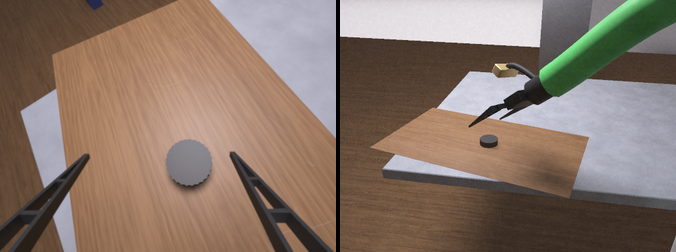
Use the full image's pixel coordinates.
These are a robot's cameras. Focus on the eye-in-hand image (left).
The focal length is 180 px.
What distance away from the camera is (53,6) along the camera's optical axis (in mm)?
1704

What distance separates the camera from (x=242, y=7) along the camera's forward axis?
0.289 metres

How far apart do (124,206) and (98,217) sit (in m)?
0.031

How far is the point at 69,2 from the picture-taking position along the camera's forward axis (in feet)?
5.517

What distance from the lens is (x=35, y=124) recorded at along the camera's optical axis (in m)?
0.262

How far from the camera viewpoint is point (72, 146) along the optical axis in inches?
9.26

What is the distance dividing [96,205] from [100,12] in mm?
1777

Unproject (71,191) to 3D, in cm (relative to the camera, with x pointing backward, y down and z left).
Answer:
(-21.0, 7.9, 11.6)

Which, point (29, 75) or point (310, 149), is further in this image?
point (29, 75)

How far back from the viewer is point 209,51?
26.2 cm

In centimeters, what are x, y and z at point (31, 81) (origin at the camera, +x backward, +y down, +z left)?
(-132.0, -33.3, 102.5)

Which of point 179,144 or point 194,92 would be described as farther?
point 194,92

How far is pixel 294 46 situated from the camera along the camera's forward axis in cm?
24.1

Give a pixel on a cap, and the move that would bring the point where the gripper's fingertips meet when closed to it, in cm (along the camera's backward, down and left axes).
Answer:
(189, 163), offset (-5.1, 1.7, -2.9)

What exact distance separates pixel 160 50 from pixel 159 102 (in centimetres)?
9.6

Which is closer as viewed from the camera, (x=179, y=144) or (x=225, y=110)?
(x=179, y=144)

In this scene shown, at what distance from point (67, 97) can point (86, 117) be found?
56 millimetres

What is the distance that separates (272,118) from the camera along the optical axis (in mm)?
205
